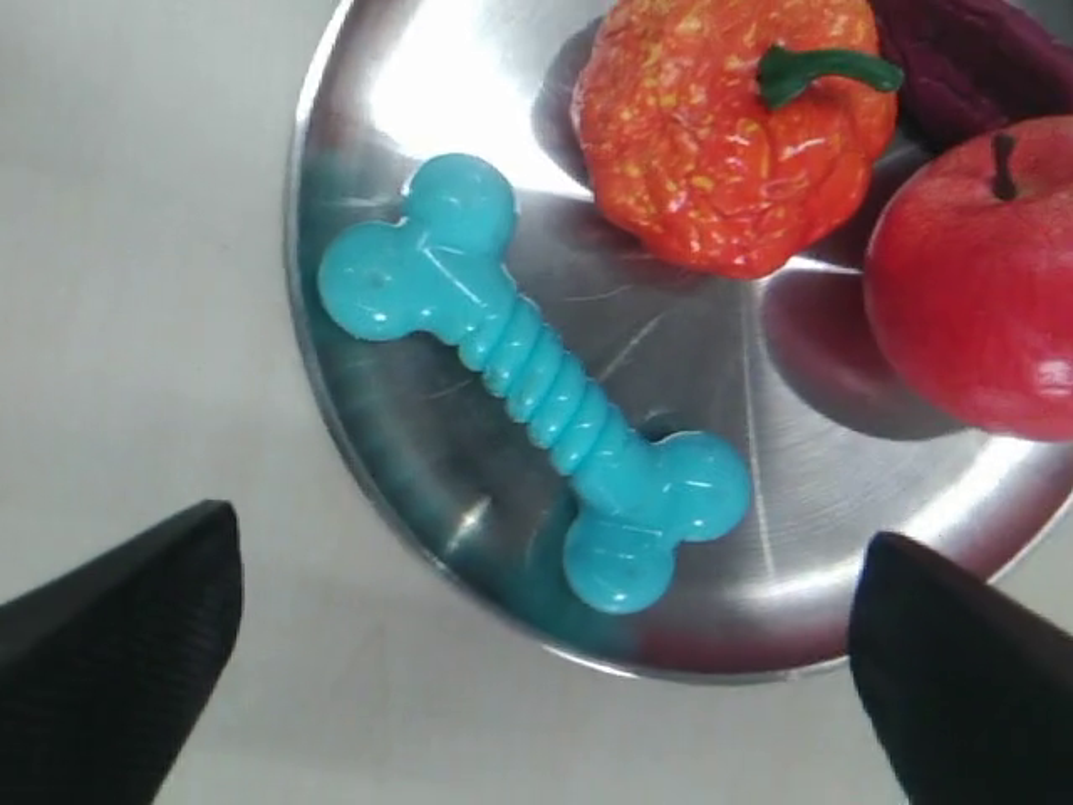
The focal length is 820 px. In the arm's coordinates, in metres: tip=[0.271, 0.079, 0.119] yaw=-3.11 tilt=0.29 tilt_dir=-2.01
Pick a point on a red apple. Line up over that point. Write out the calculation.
Red apple: pixel (969, 250)
Going straight down, the gripper lands at: (476, 439)
Offset right in the image: about 0.114 m
Offset up in the image: about 0.056 m
Image right, in the arm's axes = (cos(yaw), sin(yaw)) = (cos(-3.11), sin(-3.11)) = (-1.000, -0.032)
Image up, in the arm's axes = (-sin(yaw), cos(yaw)) = (0.032, -1.000)
Move = offset right * image right + offset up * image up = 0.114 * (-1.000, -0.032) + 0.056 * (0.032, -1.000) = (-0.112, -0.060) m
Goal = tip + move = (0.271, 0.079) + (-0.112, -0.060) = (0.159, 0.019) m
Distance to move = sqrt((-0.112)^2 + (-0.060)^2) = 0.127 m
Already lined up (within 0.02 m)? 0.127 >= 0.02, so no
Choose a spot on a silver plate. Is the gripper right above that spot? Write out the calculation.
Silver plate: pixel (768, 364)
Going straight down, the gripper lands at: (476, 439)
Offset right in the image: about 0.091 m
Offset up in the image: about 0.023 m
Image right, in the arm's axes = (cos(yaw), sin(yaw)) = (cos(-3.11), sin(-3.11)) = (-1.000, -0.032)
Image up, in the arm's axes = (-sin(yaw), cos(yaw)) = (0.032, -1.000)
Move = offset right * image right + offset up * image up = 0.091 * (-1.000, -0.032) + 0.023 * (0.032, -1.000) = (-0.090, -0.026) m
Goal = tip + move = (0.271, 0.079) + (-0.090, -0.026) = (0.181, 0.053) m
Distance to move = sqrt((-0.090)^2 + (-0.026)^2) = 0.094 m
Lined up (within 0.02 m)? 0.094 >= 0.02, so no
